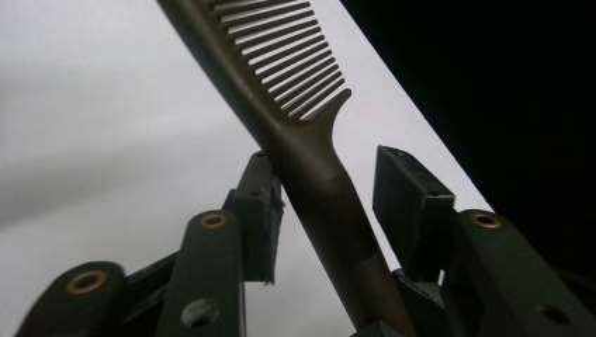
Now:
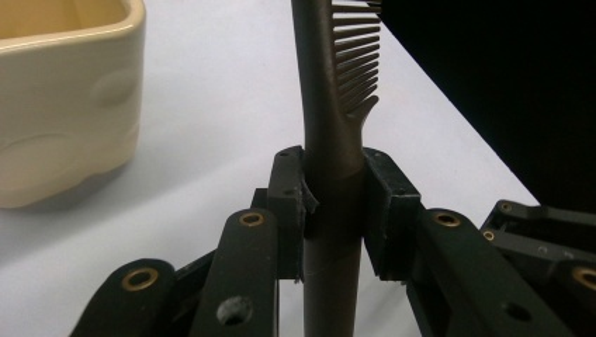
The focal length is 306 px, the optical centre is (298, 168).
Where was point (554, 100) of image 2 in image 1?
[536, 123]
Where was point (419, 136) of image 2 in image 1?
hidden
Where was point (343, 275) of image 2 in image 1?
on the gripper
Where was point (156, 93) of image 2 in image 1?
[37, 88]
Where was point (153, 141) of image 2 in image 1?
[16, 151]
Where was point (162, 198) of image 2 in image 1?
[8, 232]
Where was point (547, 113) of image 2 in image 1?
[528, 136]
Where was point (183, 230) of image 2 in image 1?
[32, 279]
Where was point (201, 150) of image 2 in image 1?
[88, 167]
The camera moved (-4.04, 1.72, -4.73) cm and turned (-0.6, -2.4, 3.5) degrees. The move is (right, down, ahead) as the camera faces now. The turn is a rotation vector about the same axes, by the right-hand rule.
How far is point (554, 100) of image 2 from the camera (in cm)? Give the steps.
Same point in image 1: (536, 123)
Lens distortion: small
With the camera's turn undone = (536, 123) rotated by (0.6, 2.4, -3.5) degrees = (554, 103)
Shift in y = 103 - 100 = 3 px, too small to triangulate
Estimated depth ≈ 71.4 cm
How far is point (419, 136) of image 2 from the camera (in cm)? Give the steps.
Same point in image 1: hidden, so can't triangulate
Estimated depth ≈ 35.1 cm
